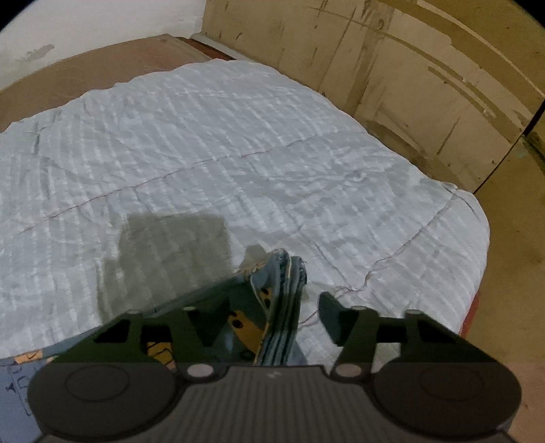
How far off is the pale quilted cover near (211,163) from whoever took this picture, in centimetres? Just the number.

28.6

From the viewpoint of this shot, is the point at (152,61) under 100 centimeters away?

Yes.

Please give distance of the pale quilted cover near (211,163) from the point at (325,91). [centimetres] Just the number.

50.1

What distance is the point at (325,91) from the camera at, in centimetres? Just the number.

61.1

Looking at this photo, is the point at (220,278) or the point at (153,404) farther from where the picture was taken?

point at (220,278)

I want to know how far the point at (117,88) is from the camera. [centimetres] Just the number.

34.3

